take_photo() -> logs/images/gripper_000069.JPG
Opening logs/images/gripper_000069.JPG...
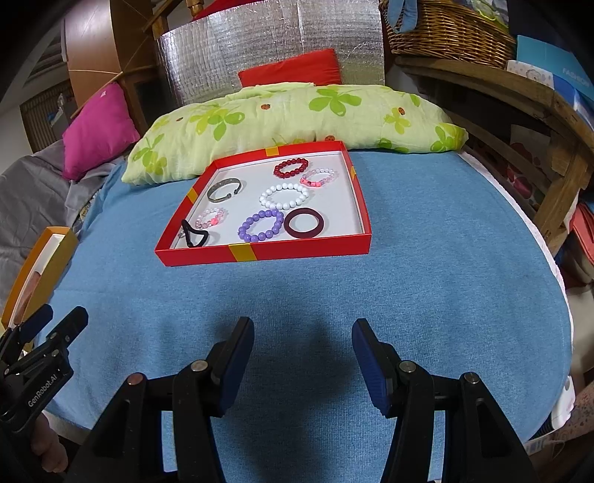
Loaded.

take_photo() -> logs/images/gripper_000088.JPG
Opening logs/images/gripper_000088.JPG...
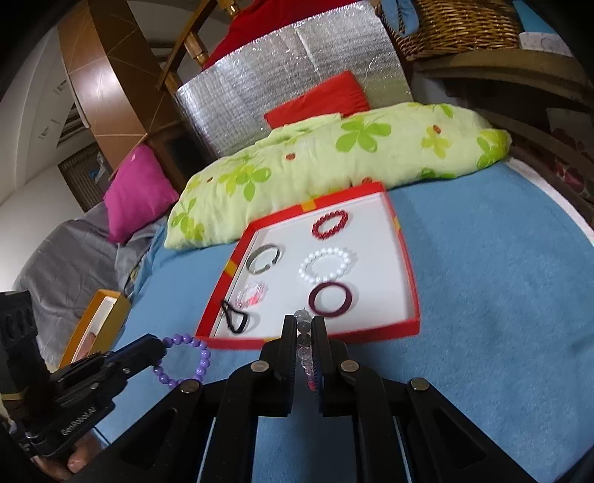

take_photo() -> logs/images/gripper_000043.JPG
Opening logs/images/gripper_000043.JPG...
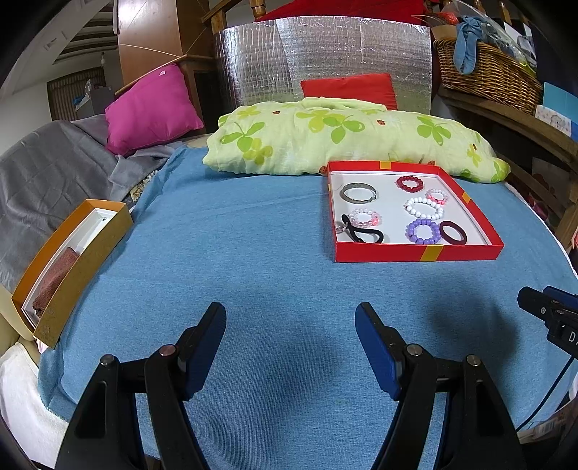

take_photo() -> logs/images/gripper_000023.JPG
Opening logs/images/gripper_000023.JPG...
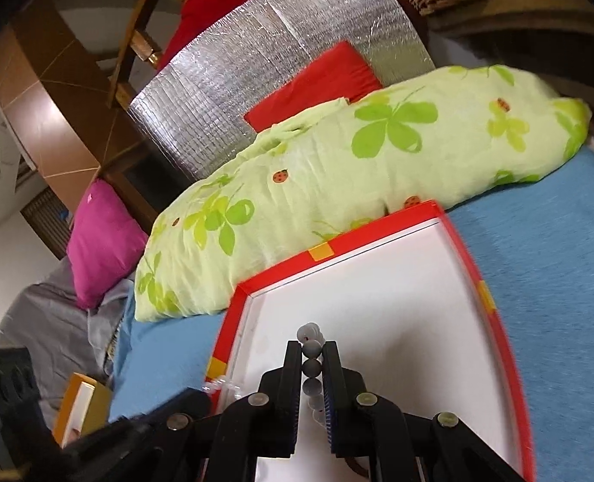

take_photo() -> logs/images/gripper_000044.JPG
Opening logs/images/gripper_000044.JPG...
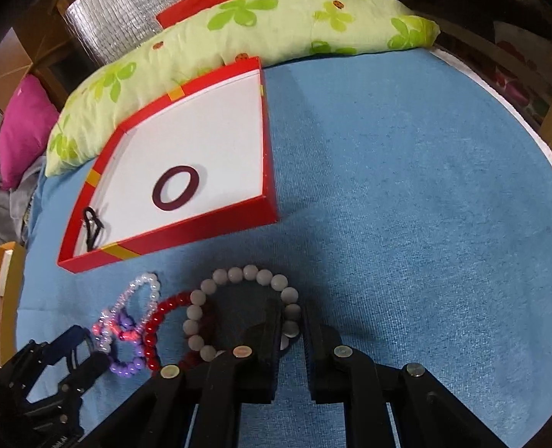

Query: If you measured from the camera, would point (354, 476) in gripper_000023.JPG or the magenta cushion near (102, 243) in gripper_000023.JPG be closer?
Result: point (354, 476) in gripper_000023.JPG
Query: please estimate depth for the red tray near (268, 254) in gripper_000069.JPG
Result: 24.5 centimetres
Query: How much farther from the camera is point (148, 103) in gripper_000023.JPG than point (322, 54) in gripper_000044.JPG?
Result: 48.1 centimetres
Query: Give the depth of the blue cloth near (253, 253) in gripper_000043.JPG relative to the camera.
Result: 30.0 centimetres
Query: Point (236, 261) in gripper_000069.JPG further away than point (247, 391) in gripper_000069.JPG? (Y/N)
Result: Y
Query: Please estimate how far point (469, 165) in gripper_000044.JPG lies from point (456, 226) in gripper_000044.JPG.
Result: 6.7 centimetres
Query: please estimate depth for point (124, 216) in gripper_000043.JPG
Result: 39.8 centimetres
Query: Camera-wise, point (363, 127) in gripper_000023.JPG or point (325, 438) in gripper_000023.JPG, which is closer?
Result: point (325, 438) in gripper_000023.JPG
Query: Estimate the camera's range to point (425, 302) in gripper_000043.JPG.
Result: 20.6 centimetres
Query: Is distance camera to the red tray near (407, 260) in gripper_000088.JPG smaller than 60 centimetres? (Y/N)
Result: Y
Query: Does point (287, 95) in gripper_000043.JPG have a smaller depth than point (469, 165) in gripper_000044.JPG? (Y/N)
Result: N
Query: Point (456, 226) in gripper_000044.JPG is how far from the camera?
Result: 12.1 centimetres
